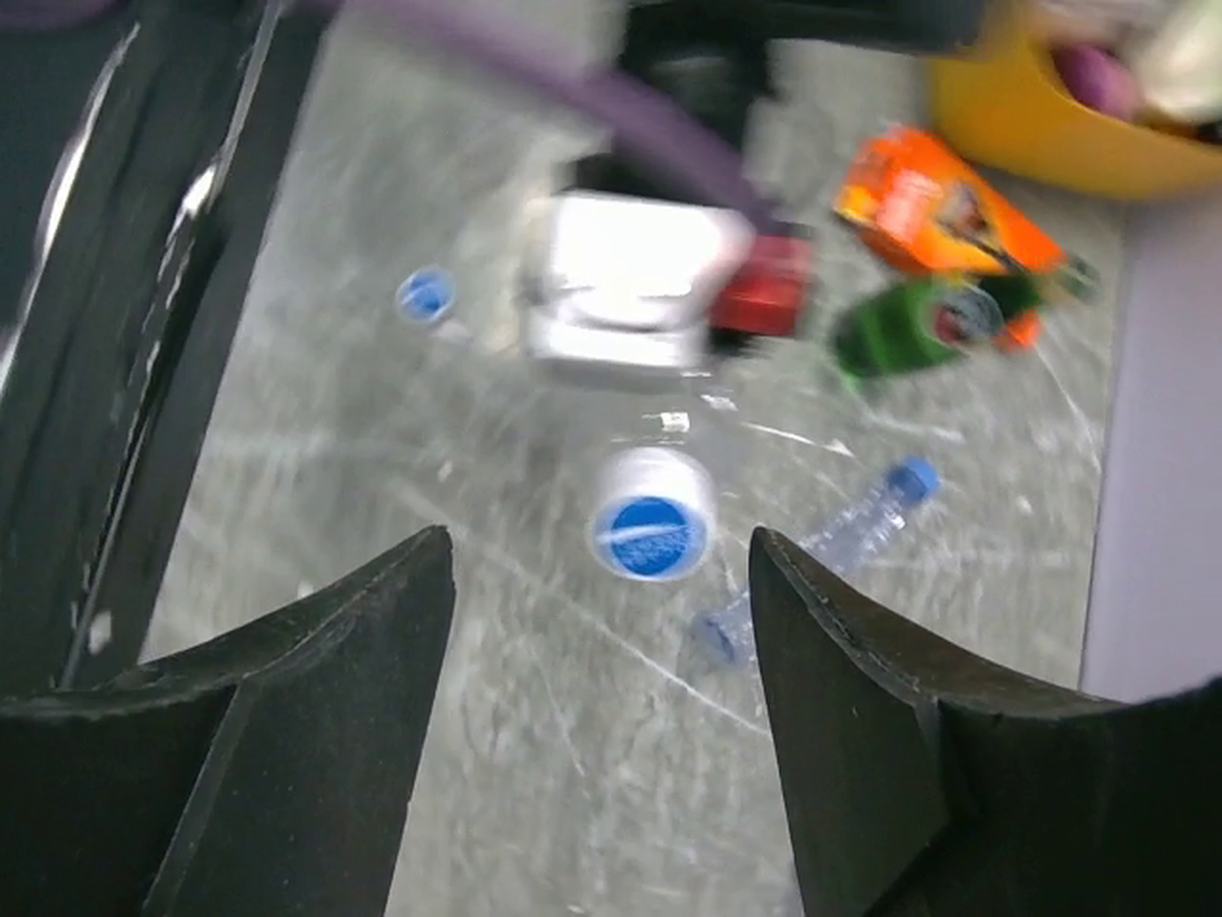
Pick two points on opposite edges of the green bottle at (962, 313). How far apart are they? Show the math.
Physical size ~ 18.8 cm
Opposite edges: (832, 346), (1097, 279)
Size in the image = sqrt((1097 - 832)**2 + (346 - 279)**2) = 273 px
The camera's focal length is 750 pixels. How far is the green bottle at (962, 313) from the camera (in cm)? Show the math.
Distance = focal length * physical size / size in the image = 750 * 18.8 / 273 = 51.6 cm
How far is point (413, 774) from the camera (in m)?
0.123
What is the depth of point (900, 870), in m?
0.070
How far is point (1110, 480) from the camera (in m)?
0.681
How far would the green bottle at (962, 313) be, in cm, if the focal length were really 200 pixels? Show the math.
Distance = focal length * physical size / size in the image = 200 * 18.8 / 273 = 13.8 cm
